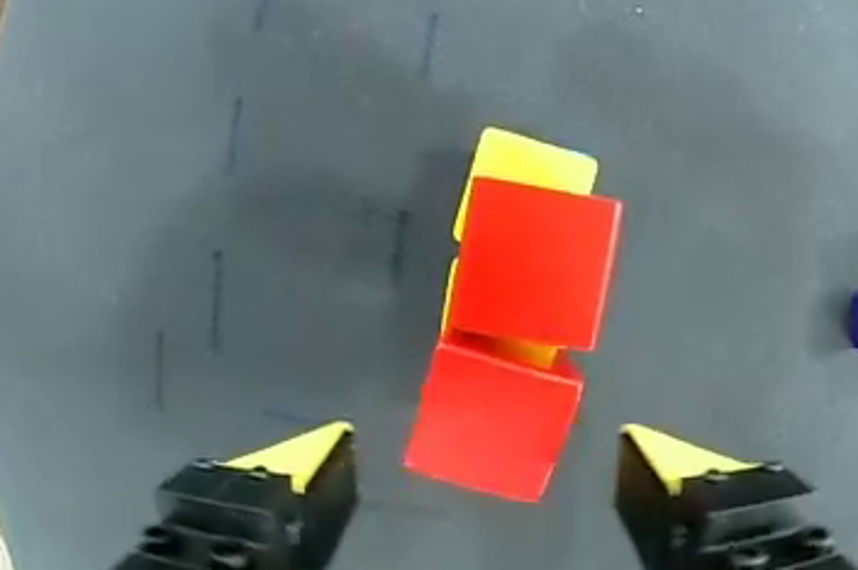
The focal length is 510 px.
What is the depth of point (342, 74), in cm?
21.2
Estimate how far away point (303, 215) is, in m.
0.213
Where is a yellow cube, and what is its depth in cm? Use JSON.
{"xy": [517, 157], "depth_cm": 13.0}
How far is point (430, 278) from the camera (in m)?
0.215
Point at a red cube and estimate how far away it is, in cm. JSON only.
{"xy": [535, 266], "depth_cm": 9.8}
